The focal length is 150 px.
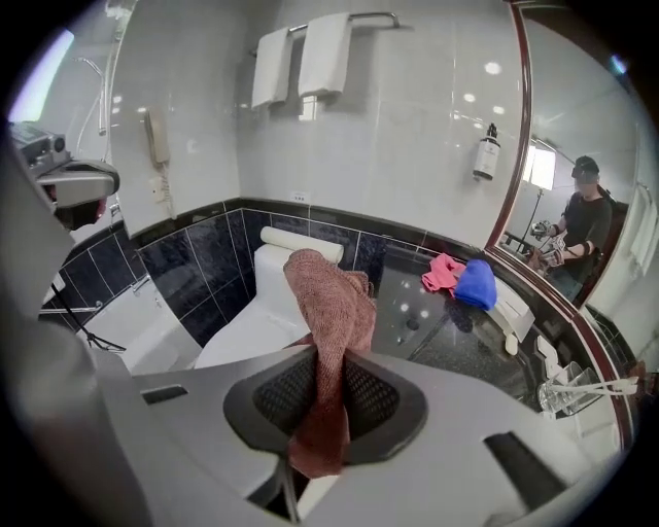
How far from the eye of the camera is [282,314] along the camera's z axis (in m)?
0.728

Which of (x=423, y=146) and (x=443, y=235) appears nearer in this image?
(x=423, y=146)

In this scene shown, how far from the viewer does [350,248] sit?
0.649m

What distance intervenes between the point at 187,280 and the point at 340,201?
795mm

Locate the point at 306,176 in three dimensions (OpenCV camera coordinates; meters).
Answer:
(-0.098, -0.362, 0.562)

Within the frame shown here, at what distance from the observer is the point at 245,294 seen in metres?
1.014

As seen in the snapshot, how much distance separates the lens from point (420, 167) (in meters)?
0.396

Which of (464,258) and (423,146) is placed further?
(464,258)

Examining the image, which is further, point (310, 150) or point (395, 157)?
point (310, 150)

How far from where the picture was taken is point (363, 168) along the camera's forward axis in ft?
1.538

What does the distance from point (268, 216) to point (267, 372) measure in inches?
31.48

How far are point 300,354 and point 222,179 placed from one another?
88.5cm

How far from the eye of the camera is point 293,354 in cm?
8.5

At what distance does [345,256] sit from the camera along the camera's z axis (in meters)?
0.680

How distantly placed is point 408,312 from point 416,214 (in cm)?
34.8

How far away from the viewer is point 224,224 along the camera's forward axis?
0.720 metres

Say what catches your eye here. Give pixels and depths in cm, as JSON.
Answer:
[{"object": "cloth", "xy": [332, 297], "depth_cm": 10.9}, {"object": "toilet lid", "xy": [248, 325], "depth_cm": 63.6}]

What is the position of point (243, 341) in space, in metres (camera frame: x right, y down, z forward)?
(-0.367, 0.309, 0.567)
